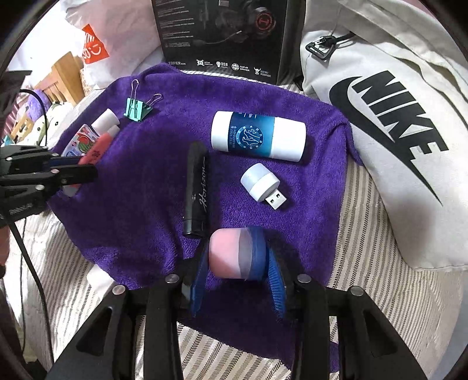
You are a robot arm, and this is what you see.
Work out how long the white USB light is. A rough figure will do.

34 millimeters

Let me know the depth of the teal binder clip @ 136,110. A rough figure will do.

178 millimeters

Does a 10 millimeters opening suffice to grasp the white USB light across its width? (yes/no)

no

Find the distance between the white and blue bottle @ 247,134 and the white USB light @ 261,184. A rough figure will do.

42 millimeters

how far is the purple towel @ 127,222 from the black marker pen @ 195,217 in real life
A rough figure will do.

70 millimeters

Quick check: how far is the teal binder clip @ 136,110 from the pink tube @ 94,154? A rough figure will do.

82 millimeters

